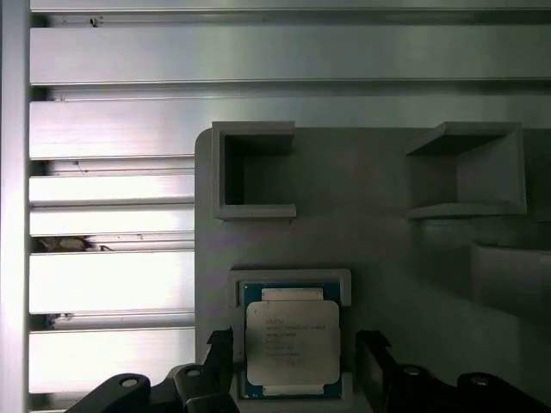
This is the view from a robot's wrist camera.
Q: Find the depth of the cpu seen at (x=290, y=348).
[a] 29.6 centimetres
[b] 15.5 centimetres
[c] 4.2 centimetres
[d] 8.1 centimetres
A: b
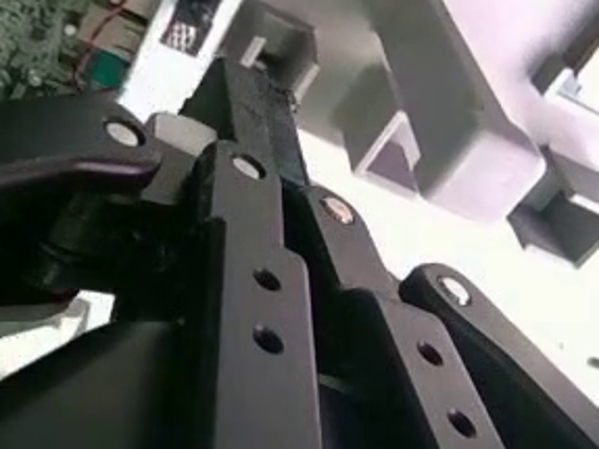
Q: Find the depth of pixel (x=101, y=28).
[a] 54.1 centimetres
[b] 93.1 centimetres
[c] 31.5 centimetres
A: c
